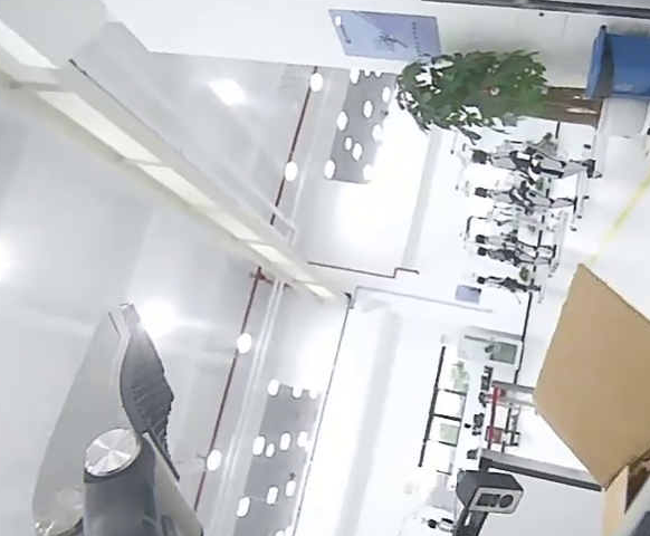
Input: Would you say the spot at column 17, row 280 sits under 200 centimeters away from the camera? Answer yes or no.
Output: no
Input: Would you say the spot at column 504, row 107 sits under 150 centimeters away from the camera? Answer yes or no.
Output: no
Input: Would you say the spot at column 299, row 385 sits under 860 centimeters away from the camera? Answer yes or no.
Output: yes
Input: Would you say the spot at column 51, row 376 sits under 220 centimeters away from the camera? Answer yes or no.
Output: no
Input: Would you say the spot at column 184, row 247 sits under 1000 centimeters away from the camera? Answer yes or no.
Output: yes
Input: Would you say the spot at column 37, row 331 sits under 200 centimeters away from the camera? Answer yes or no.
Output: no
